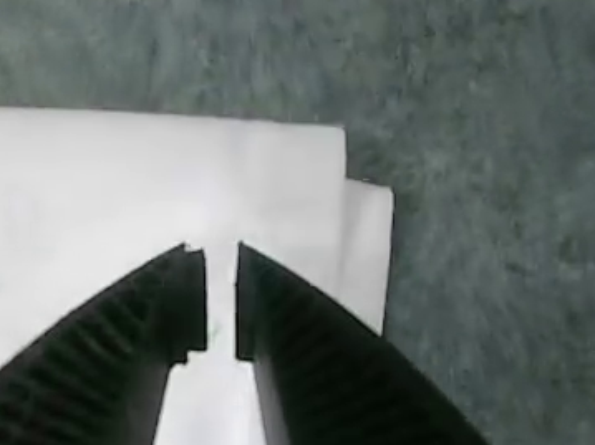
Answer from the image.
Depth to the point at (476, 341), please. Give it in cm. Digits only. 15.5
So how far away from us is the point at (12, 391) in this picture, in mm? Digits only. 93
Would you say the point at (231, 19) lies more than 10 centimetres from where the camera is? yes
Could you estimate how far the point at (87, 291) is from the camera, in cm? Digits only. 15.2
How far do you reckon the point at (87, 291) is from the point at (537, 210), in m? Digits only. 0.091
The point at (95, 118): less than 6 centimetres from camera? no
